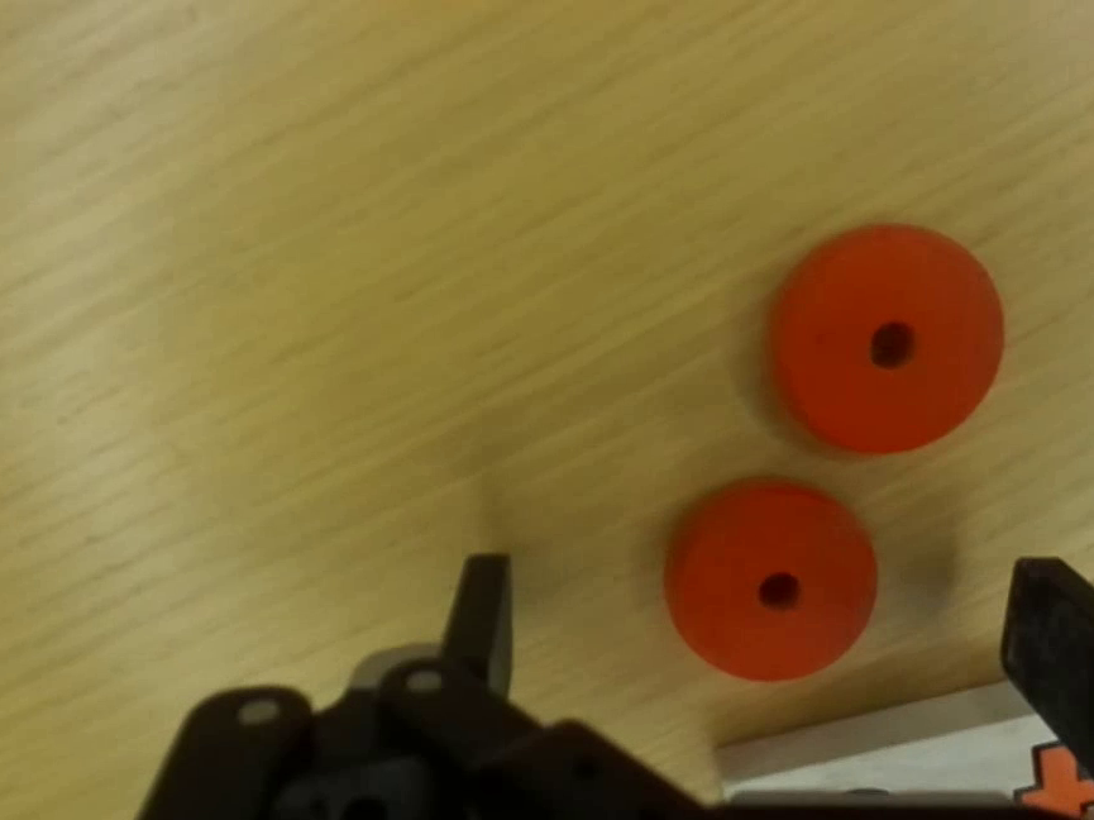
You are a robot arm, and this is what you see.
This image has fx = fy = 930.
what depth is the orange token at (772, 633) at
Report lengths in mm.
The depth is 162 millimeters.
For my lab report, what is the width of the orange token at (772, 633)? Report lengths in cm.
I'd put it at 3.6 centimeters.
